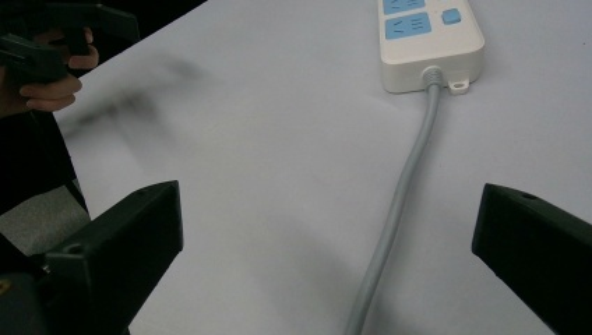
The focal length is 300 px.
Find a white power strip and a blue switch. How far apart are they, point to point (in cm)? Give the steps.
White power strip: pixel (430, 31), depth: about 23.1 cm
Blue switch: pixel (451, 16), depth: about 23.5 cm
Difference in the image plane: about 2.3 cm
Depth difference = 23.5 - 23.1 = 0.4 cm
Distance = sqrt(difference in the image plane^2 + depth difference^2) = sqrt(2.3^2 + 0.4^2) = 2.3 cm
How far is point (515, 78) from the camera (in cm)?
21.3
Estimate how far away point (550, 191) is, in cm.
15.8
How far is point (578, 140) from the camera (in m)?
0.170
